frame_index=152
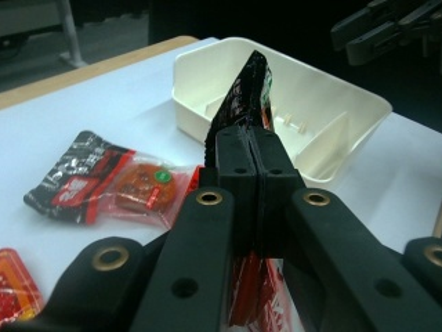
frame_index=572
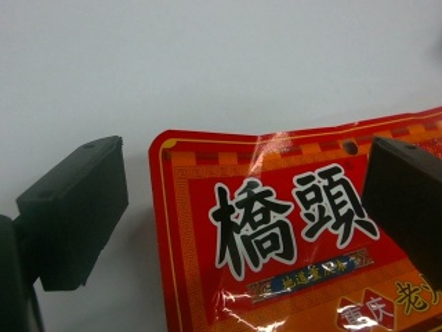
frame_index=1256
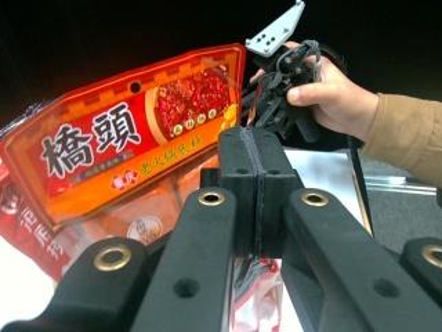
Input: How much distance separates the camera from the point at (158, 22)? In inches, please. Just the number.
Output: 38.5
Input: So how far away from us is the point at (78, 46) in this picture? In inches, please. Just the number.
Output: 45.4
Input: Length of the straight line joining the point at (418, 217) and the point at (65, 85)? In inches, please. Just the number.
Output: 62.9
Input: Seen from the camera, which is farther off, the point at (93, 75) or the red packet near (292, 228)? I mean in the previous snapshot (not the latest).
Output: point at (93, 75)
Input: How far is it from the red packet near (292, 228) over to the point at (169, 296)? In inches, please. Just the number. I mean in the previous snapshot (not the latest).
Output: 1.9
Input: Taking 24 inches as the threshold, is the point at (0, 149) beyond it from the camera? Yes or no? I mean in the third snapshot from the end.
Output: no
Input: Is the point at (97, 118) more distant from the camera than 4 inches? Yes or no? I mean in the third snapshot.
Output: yes
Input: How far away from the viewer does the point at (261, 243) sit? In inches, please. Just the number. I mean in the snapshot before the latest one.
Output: 4.1
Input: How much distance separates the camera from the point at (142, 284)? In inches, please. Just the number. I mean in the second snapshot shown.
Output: 3.9
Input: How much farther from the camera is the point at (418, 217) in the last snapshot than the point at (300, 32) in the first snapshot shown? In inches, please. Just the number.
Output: 8.9
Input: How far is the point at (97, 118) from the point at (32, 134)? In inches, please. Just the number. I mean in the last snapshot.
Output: 1.6
